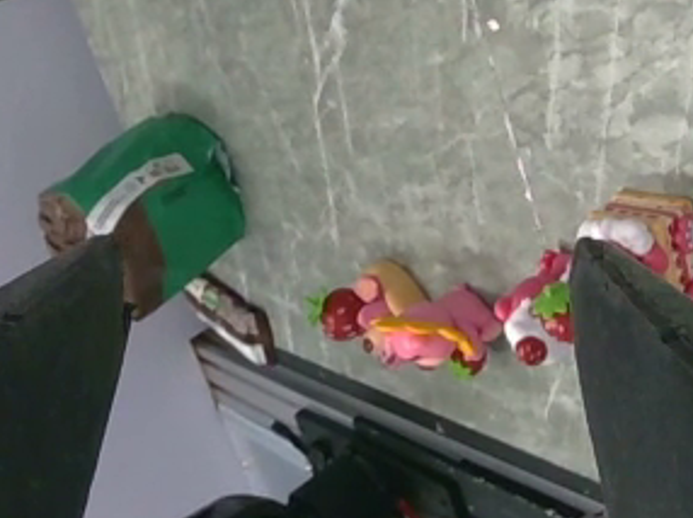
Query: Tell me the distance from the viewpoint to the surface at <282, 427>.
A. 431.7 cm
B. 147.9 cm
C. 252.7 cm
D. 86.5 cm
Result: D
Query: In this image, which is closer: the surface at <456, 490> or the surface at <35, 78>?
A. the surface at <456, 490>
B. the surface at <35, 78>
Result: A
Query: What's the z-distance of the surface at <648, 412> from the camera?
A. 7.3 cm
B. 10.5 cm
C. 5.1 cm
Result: B
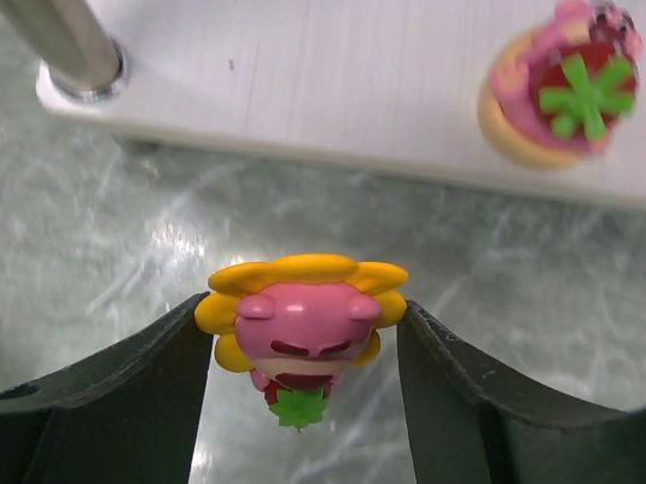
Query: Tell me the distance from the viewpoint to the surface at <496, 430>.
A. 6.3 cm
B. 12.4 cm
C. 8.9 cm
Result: A
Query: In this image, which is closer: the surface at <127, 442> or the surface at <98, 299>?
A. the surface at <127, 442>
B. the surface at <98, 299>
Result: A
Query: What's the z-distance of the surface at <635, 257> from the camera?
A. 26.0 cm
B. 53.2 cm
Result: A
